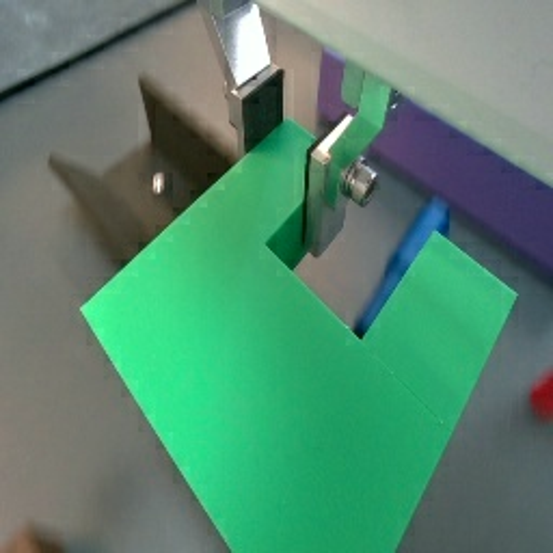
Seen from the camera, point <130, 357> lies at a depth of 10.7 centimeters.
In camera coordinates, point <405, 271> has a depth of 21.8 centimeters.
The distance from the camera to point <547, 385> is 18.7 centimeters.
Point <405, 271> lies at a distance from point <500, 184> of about 8.5 centimeters.
